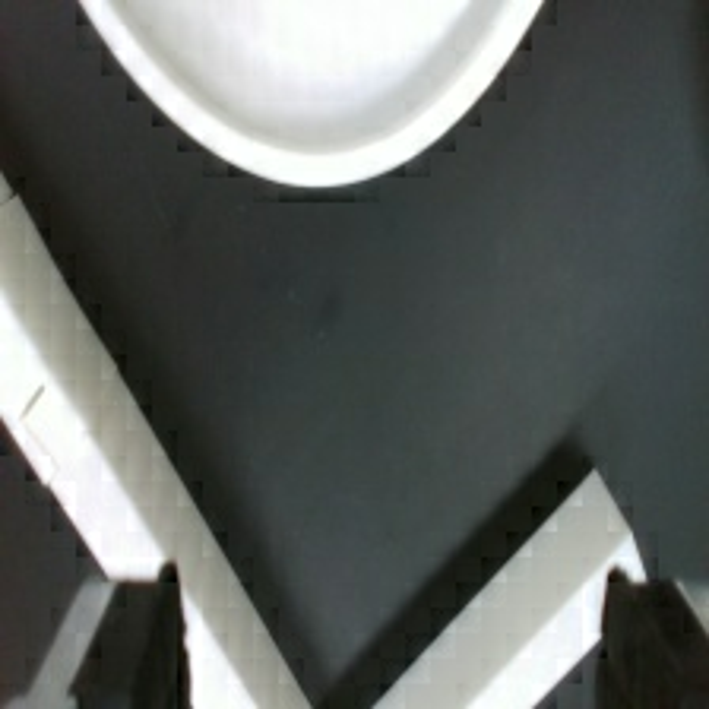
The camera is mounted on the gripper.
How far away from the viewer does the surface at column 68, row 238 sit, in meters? 0.190 m
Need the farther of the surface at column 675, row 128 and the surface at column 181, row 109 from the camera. the surface at column 675, row 128
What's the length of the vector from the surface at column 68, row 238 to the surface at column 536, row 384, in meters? 0.192 m
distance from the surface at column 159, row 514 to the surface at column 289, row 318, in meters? 0.067 m
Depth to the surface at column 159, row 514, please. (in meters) 0.199 m
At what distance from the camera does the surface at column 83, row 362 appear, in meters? 0.191 m
